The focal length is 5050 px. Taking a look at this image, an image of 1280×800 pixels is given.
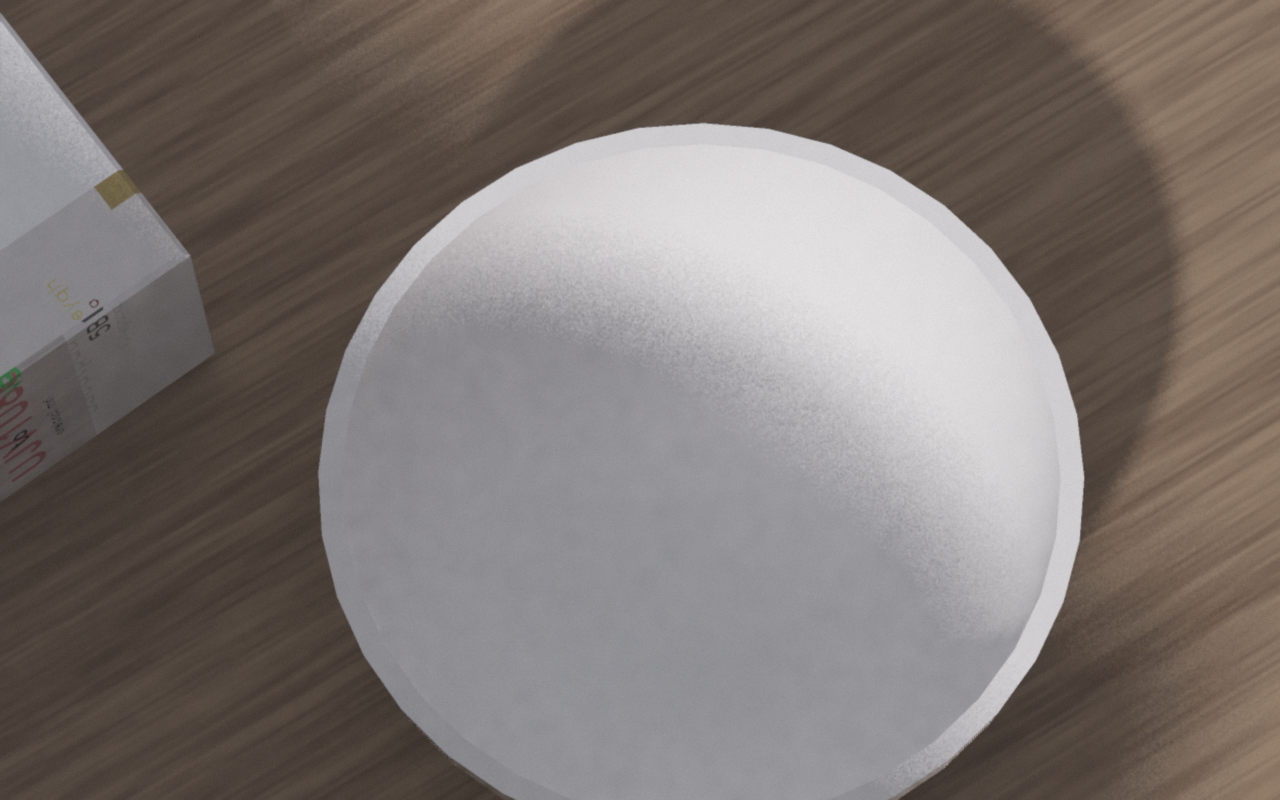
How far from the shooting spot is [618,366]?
0.69 m

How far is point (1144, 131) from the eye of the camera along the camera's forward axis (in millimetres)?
703

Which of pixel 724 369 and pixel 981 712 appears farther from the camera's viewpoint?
pixel 724 369

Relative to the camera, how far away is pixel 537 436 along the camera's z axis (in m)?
0.68

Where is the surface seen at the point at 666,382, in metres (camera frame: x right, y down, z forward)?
(0.004, -0.002, 0.686)

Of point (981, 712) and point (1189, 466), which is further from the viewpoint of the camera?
point (1189, 466)

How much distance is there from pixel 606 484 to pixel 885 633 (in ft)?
0.14

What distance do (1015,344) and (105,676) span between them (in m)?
0.13

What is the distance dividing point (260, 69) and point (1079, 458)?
0.14 meters

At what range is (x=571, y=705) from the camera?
66.9 centimetres

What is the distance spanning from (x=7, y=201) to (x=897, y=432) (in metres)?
0.12

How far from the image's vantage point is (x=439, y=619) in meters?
0.67

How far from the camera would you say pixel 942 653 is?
0.67 m

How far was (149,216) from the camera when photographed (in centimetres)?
65.9

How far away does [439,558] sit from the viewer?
671mm

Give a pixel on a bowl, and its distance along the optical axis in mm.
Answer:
[701, 476], 681 mm

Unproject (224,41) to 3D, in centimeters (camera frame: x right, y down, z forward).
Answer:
(-5.8, -5.0, 70.9)
